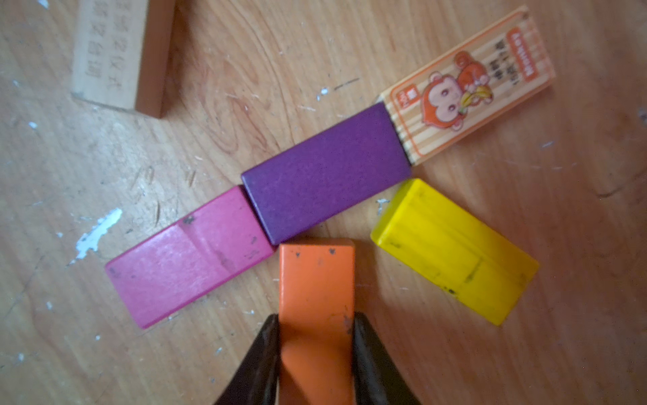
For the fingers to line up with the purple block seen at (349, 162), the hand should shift 12 mm to the right.
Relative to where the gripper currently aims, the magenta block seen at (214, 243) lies 40 mm to the left and 34 mm up.
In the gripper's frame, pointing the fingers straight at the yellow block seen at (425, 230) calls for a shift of 42 mm to the right and 37 mm up.
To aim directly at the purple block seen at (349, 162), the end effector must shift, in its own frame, up.
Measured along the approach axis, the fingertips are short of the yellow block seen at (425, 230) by 12 mm.
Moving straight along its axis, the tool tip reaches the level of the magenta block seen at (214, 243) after 8 mm.
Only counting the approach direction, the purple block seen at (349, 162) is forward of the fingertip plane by 20 mm.
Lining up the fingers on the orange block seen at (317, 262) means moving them 0 mm to the left and 30 mm up.
